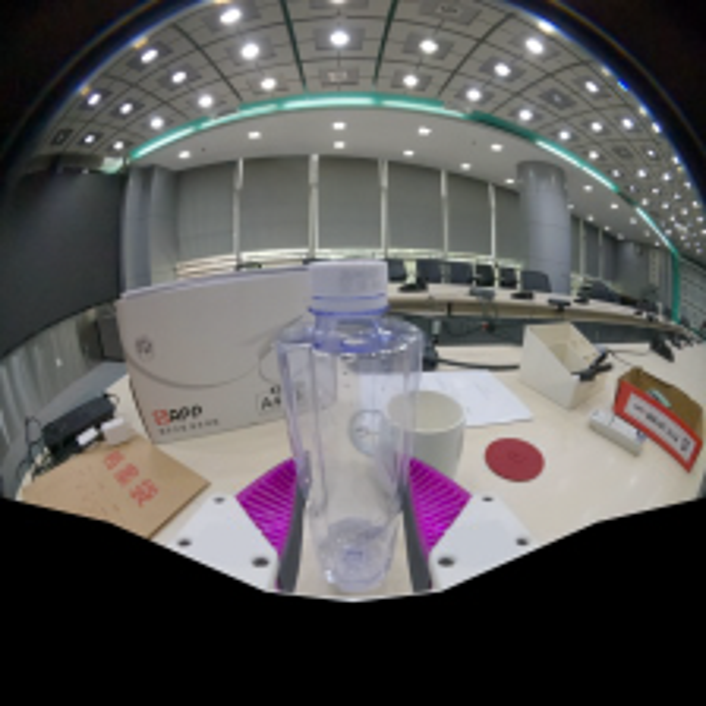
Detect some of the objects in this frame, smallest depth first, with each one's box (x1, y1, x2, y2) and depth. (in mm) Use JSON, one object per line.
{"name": "white mug", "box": [388, 391, 466, 479], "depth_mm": 284}
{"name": "red round coaster", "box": [485, 438, 545, 482], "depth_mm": 301}
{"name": "white cardboard box", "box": [117, 268, 309, 441], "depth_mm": 322}
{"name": "white open box", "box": [520, 325, 605, 410], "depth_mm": 425}
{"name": "white paper sheet", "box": [419, 372, 533, 425], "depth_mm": 447}
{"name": "black office chair", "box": [520, 271, 552, 293], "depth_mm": 3162}
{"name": "black office chair", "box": [388, 258, 407, 281], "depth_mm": 5124}
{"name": "black office chair", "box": [416, 258, 441, 284], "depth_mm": 5151}
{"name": "black office chair", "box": [448, 262, 473, 284], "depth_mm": 5212}
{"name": "black office chair", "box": [473, 265, 495, 287], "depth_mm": 5377}
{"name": "black office chair", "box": [498, 268, 517, 290], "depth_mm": 5746}

